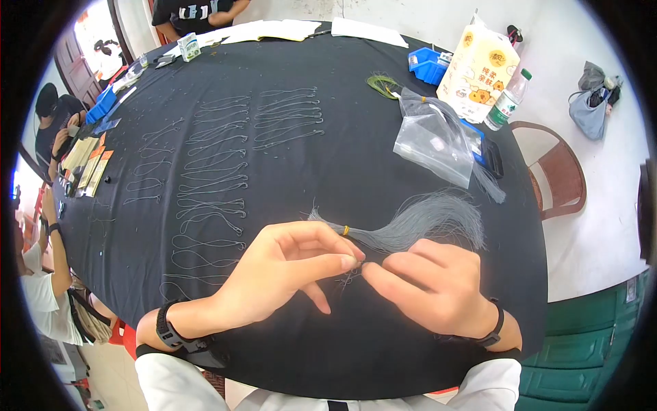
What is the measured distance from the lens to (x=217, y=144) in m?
0.334

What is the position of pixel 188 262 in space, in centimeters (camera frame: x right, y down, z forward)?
(-21.8, 7.5, 25.2)

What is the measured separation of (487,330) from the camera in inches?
6.19

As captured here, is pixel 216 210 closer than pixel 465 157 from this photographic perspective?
Yes

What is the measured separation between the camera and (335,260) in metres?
0.152

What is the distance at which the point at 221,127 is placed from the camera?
0.350m

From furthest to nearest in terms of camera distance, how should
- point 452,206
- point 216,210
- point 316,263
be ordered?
point 452,206, point 216,210, point 316,263

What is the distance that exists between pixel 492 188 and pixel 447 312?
0.370 m

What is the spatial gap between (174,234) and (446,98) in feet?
2.098

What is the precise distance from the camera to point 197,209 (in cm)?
28.3

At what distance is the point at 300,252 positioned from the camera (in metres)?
0.190

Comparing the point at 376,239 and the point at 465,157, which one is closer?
the point at 376,239

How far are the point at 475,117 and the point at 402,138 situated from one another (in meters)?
0.296

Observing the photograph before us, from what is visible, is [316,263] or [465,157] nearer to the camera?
[316,263]

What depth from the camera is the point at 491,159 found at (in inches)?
15.21

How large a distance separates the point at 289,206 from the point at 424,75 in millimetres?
509

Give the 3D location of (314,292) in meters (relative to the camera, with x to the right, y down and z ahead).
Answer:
(-0.018, 0.072, 0.177)

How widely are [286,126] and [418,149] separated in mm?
240

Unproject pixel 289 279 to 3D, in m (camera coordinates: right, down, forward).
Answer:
(-0.030, 0.044, 0.131)

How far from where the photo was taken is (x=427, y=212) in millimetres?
324

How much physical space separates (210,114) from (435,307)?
499mm

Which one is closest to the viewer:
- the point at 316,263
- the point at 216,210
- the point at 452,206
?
the point at 316,263

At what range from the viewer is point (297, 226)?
161mm
